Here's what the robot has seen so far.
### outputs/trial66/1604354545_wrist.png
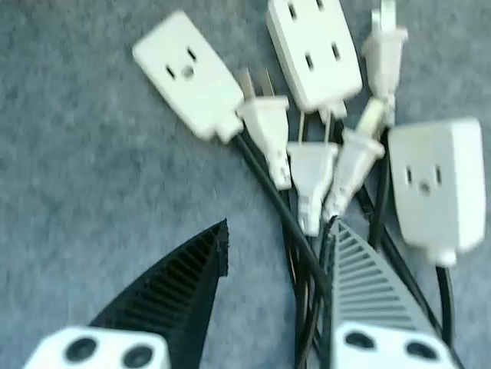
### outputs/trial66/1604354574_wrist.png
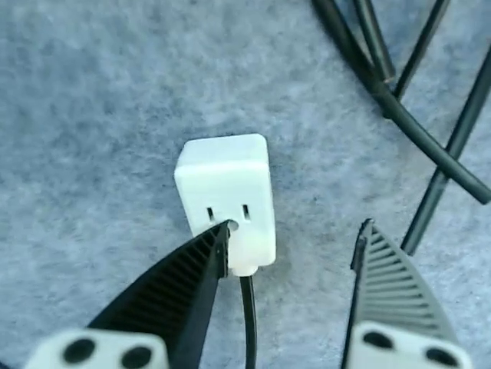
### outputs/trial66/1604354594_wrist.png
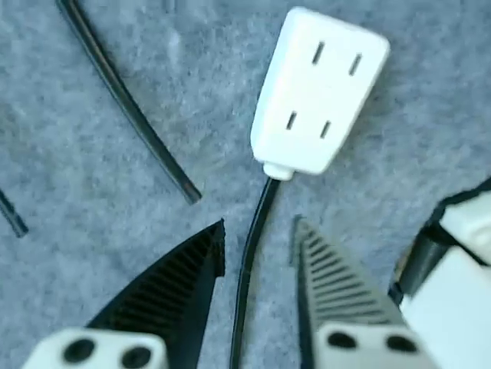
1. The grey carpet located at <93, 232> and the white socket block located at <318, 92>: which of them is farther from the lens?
The grey carpet
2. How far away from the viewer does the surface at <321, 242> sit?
11.2 centimeters
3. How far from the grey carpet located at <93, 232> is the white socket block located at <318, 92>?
10.4 centimeters
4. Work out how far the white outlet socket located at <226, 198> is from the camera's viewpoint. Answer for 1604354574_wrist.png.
13.0 centimeters
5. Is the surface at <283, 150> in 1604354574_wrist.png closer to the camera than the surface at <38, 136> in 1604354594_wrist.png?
No
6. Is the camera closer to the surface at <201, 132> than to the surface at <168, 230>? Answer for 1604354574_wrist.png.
Yes
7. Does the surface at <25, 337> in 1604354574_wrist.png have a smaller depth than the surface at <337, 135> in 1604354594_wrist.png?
No
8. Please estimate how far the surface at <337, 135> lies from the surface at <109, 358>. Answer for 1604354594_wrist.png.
8.4 centimeters
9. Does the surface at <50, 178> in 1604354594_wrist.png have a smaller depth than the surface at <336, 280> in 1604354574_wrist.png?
Yes
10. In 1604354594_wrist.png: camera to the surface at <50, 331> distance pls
16.6 centimeters
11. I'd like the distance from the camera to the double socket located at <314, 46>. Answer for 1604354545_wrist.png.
14.0 centimeters
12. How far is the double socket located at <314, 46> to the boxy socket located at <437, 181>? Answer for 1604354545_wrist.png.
7.2 centimeters
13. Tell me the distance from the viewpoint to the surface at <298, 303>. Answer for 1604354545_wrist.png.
15.3 centimeters
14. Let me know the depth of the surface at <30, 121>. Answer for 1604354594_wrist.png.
12.0 centimeters
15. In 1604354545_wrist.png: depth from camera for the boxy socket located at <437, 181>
13.7 centimeters
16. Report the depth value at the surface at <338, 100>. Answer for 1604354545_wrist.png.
14.9 centimeters
